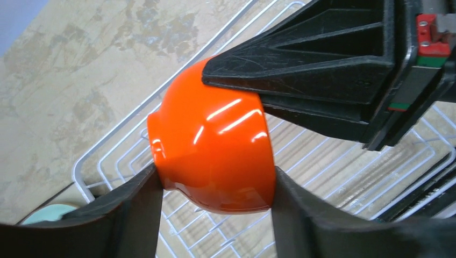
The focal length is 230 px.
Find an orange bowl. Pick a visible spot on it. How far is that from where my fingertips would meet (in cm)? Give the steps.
Where the fingertips would meet: pixel (219, 168), depth ~ 14.8 cm
Orange bowl: pixel (209, 139), depth ~ 10.8 cm
Ahead = object depth - fingertip depth = 10.8 - 14.8 = -4.0 cm
Right of the fingertips ~ -0.3 cm
Down from the fingertips ~ -2.0 cm
Straight-line distance = sqrt(ahead**2 + right**2 + down**2) = sqrt((-4.0)**2 + (-0.3)**2 + (-2.0)**2) = 4.5 cm
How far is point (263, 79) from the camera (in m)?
0.106
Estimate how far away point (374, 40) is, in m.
0.097
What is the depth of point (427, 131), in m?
0.327
